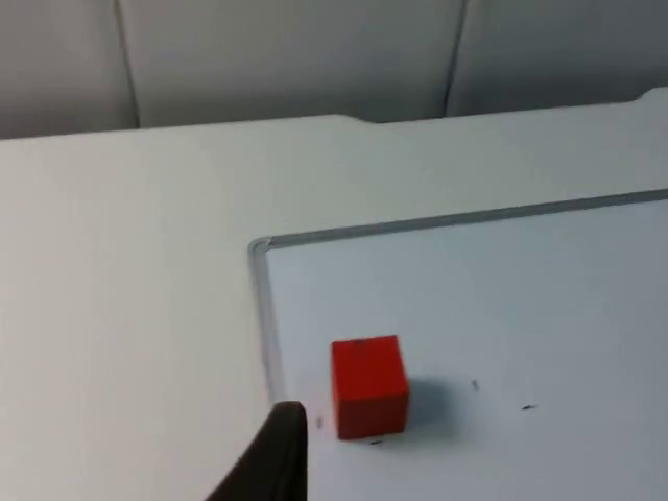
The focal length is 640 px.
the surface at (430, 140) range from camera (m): 0.757
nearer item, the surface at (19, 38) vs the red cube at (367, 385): red cube at (367, 385)
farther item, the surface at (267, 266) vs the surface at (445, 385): surface at (267, 266)
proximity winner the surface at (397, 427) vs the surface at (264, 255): surface at (397, 427)
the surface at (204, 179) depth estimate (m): 0.695
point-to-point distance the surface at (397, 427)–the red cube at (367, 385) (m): 0.050
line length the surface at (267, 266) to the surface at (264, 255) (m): 0.016
